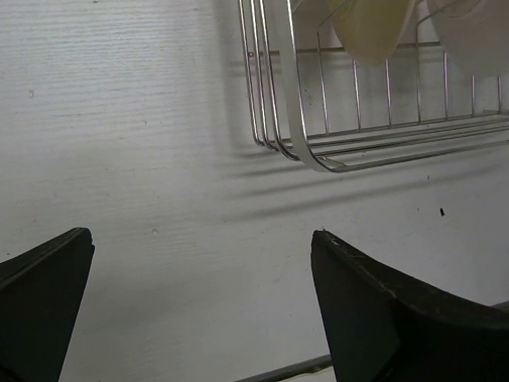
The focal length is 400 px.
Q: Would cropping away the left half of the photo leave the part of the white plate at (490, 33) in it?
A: Yes.
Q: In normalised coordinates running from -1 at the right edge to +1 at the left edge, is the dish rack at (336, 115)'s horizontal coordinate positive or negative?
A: Negative.
